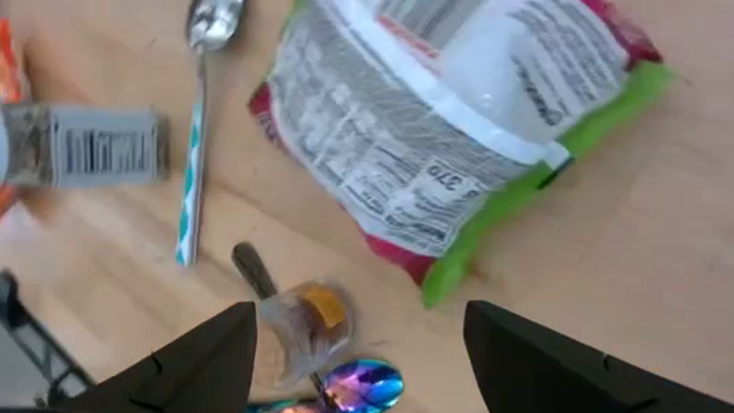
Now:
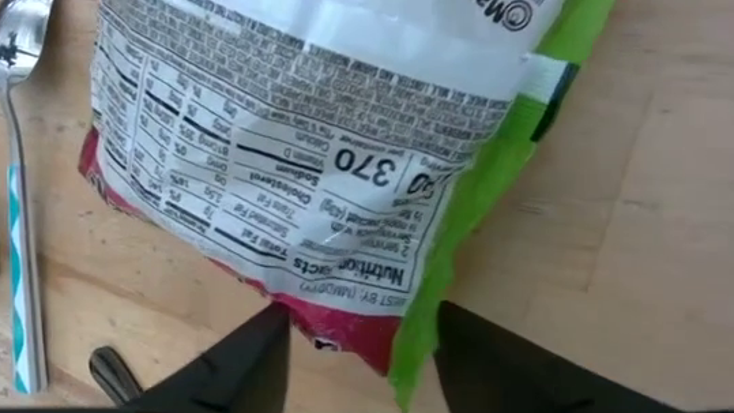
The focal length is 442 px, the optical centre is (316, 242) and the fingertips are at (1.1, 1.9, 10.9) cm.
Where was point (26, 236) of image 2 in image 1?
[200, 157]
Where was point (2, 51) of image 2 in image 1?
[202, 18]
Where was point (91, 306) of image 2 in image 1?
[239, 213]
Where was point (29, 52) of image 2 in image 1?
[223, 24]
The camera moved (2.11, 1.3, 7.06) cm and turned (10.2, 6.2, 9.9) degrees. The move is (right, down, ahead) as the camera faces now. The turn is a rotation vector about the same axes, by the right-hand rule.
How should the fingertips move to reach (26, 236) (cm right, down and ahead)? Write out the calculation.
Same point in image 1: (200, 157)
Lens distortion: small
With the camera's turn undone = (200, 157) rotated by (-10.2, -6.2, -9.9) degrees = (143, 261)
Shift in x = 143 - 26 = 117 px
Pixels from centre = 143 - 316 = -173 px
Depth = (focal length × move right - pixels from centre × move ahead) / shift = (442 × 2.11 - (-173) × 7.06) / 117 = (932.62 - (-1221.38)) / 117 = 2154 / 117 = 18.4 cm
Right of the camera = (x - centre x) × depth / focal length = (26 - 316) × 18.4 / 442 = -12.1 cm
Down from the camera = (y - centre y) × depth / focal length = (236 - 242) × 18.4 / 442 = -0.2 cm
Offset = (right, down, depth) - fingertips = (-12.1, -0.2, 18.4) - (1.1, 1.9, 10.9) = (-13.2, -2.1, 7.5) cm
Between the fingers? no
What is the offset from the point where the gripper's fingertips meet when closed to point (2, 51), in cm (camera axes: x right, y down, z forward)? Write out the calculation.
Same point in image 1: (202, 18)
Lens distortion: small
With the camera's turn undone = (202, 18) rotated by (-10.2, -6.2, -9.9) degrees = (129, 129)
Shift in x = 129 - 2 = 127 px
Pixels from centre = 129 - 316 = -187 px
Depth = (focal length × move right - pixels from centre × move ahead) / shift = (442 × 2.11 - (-187) × 7.06) / 127 = (932.62 - (-1320.22)) / 127 = 2252.84 / 127 = 17.7 cm
Right of the camera ≈ -12.8 cm
Down from the camera ≈ -7.8 cm
Offset = (right, down, depth) - fingertips = (-12.8, -7.8, 17.7) - (1.1, 1.9, 10.9) = (-13.9, -9.7, 6.8) cm
Between the fingers? no
